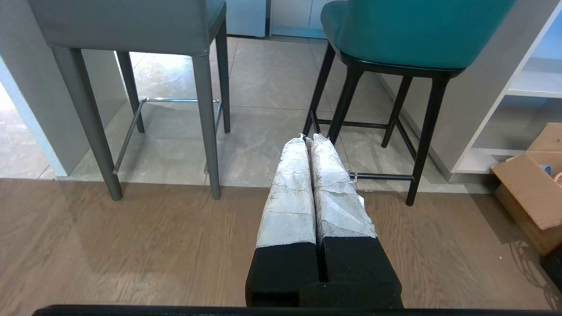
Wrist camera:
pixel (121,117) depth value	1390mm.
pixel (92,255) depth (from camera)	847mm.
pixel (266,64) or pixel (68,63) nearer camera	Pixel (68,63).
